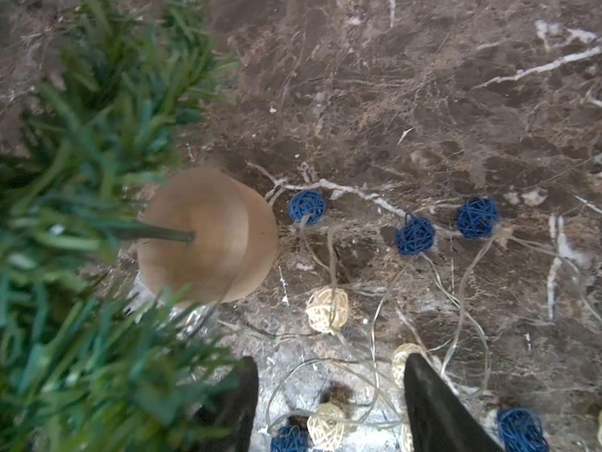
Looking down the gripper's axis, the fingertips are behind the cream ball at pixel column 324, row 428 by 43 millimetres.
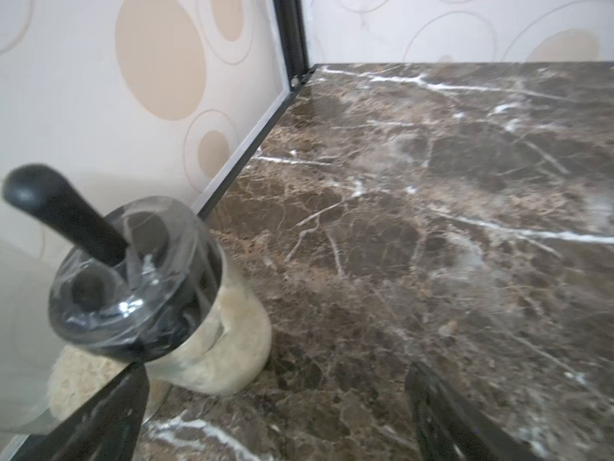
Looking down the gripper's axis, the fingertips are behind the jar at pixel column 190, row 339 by 10 millimetres.
